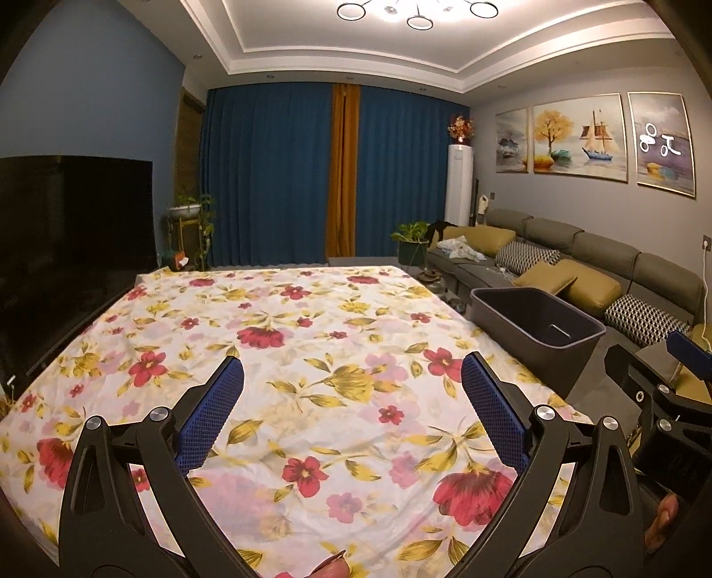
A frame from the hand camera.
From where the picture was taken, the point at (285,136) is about two hundred ninety-five centimetres away.
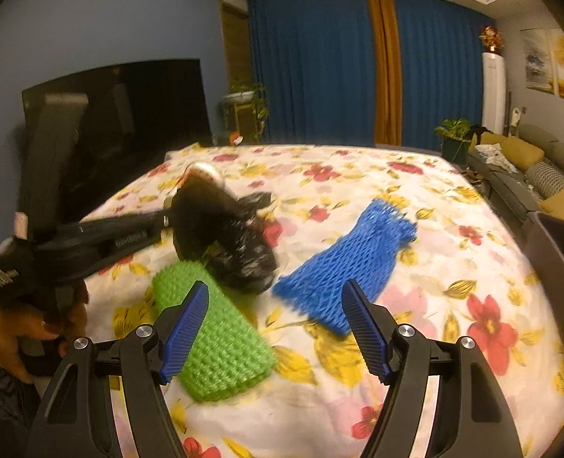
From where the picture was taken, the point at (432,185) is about thirty-six centimetres away.
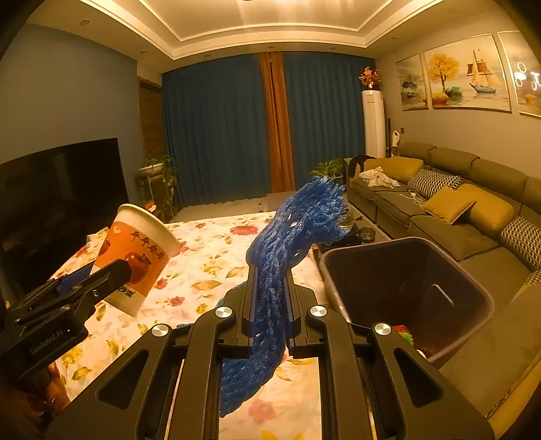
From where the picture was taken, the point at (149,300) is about thirty-two centimetres away.
